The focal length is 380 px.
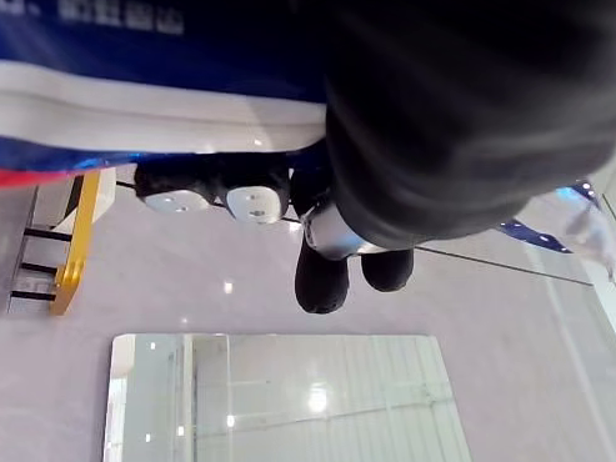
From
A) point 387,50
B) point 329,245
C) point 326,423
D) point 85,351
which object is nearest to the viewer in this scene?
point 387,50

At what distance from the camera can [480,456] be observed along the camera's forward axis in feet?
1.97

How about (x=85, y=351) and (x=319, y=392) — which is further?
(x=319, y=392)

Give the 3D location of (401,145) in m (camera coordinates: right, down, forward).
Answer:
(0.017, -0.016, 0.069)

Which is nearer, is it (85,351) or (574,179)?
(574,179)

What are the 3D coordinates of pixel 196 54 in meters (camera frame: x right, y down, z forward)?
(-0.019, -0.031, 0.066)

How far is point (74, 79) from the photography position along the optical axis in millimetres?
62

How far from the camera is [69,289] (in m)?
0.34

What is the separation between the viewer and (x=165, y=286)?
451 mm

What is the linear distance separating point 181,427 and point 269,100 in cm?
41.9

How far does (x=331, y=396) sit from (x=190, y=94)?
0.52 metres

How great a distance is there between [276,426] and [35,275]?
30.8 centimetres

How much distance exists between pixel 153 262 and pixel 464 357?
55.3cm

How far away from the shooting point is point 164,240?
0.47 m

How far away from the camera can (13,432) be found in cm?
32.6

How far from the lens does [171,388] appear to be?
0.41m

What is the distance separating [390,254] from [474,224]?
0.06 metres

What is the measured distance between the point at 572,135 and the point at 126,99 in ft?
0.26

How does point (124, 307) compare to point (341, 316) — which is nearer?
point (124, 307)

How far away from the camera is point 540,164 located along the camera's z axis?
0.228 ft

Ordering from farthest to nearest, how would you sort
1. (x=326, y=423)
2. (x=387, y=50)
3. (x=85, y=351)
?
1. (x=326, y=423)
2. (x=85, y=351)
3. (x=387, y=50)

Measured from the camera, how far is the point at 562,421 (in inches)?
30.73

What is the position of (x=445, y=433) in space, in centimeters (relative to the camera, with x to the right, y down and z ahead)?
(21.9, 32.4, 60.8)
